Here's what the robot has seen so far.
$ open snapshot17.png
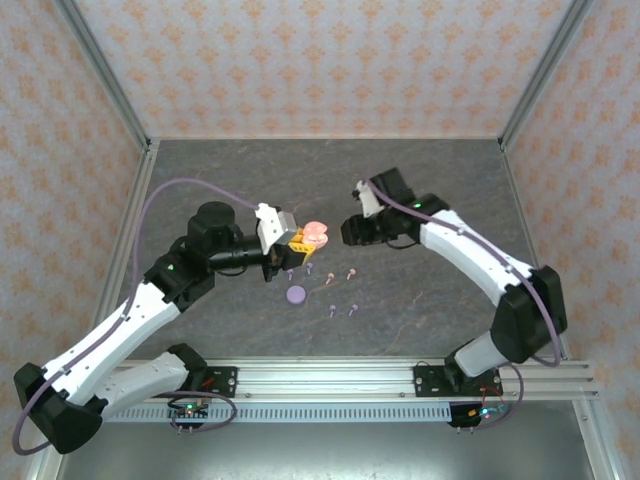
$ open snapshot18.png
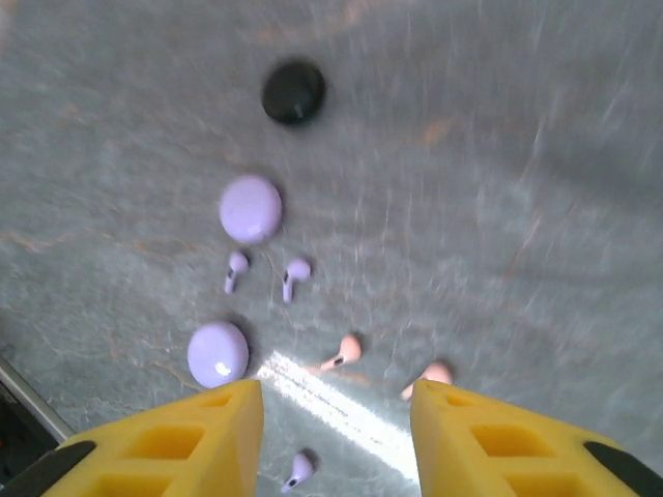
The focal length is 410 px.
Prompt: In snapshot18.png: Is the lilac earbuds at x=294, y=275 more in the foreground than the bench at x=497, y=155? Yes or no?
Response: No

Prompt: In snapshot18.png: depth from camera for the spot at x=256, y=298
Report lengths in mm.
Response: 304 mm

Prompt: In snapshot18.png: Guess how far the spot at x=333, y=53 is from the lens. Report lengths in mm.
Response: 294 mm

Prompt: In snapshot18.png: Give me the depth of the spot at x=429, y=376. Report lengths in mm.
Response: 240 mm

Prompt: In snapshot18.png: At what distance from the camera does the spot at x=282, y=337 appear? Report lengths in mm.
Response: 292 mm

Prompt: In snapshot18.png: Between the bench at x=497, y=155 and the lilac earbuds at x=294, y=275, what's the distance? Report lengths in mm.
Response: 151 mm

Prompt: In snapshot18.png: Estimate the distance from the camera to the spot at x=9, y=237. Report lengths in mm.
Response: 444 mm

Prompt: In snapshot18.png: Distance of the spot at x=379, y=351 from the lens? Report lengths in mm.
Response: 262 mm

